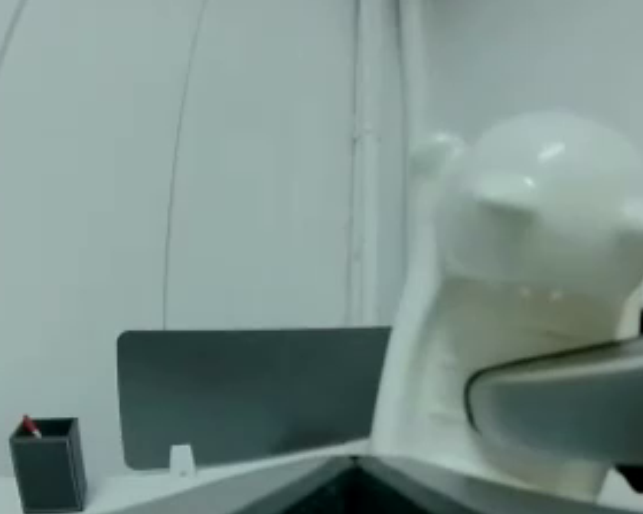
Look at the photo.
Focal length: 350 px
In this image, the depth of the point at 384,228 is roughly 103.3 cm.
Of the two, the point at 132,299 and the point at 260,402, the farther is the point at 132,299.
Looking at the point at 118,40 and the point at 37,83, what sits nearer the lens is the point at 37,83.
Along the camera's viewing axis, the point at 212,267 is 79.2 cm out.
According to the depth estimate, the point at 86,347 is 63.4 cm from the camera.
